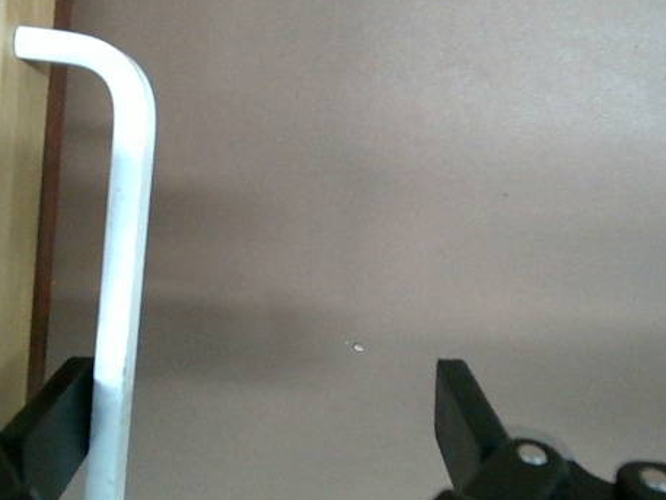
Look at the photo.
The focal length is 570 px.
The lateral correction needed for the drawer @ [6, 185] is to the left.
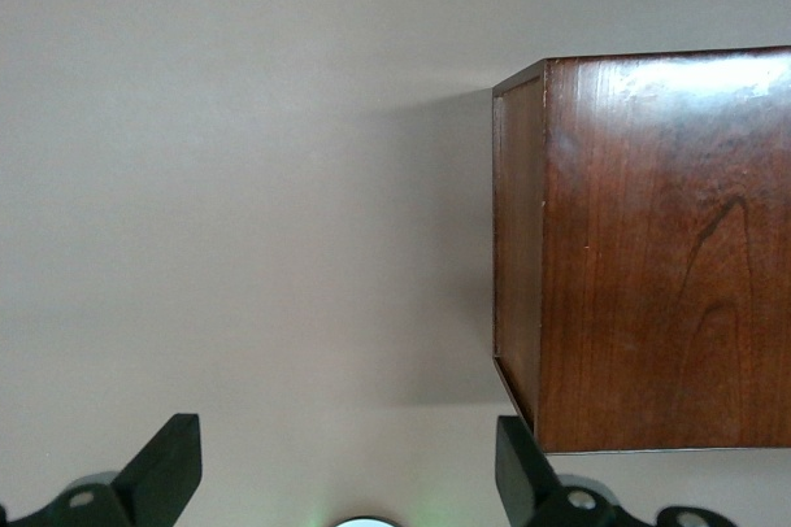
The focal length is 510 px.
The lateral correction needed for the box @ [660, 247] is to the right.
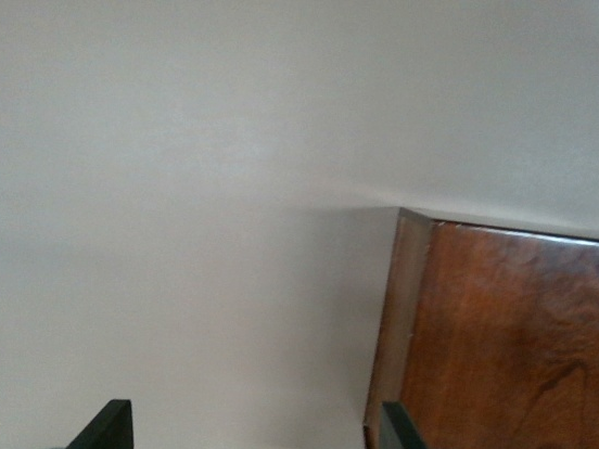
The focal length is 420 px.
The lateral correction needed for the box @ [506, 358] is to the right.
